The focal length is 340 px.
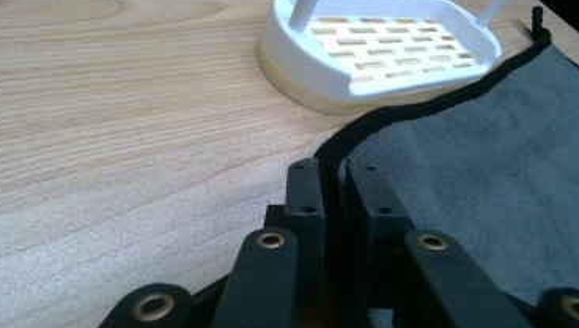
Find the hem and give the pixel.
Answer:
(334, 158)

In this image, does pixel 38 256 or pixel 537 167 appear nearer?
pixel 38 256

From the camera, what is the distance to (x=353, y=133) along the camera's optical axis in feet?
0.502

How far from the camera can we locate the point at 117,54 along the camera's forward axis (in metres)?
0.138

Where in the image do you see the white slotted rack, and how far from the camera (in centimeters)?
(381,46), 19.2 centimeters

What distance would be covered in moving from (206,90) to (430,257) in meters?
0.111

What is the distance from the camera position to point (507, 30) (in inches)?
12.69

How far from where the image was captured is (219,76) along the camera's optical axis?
15.1 cm

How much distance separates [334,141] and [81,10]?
12.0 cm

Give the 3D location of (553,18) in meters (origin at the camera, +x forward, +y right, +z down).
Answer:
(0.408, 0.322, -0.178)

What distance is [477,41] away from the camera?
0.225m

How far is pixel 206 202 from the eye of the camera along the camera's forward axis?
114 mm

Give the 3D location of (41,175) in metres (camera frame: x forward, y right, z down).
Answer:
(0.101, -0.073, 0.004)

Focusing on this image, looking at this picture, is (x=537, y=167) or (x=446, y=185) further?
(x=537, y=167)

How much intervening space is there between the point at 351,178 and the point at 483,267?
0.214 ft

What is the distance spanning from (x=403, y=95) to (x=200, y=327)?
0.152m

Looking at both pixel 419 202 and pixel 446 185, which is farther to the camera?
pixel 446 185

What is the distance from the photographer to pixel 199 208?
11.2 cm

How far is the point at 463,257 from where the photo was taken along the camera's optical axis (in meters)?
0.063
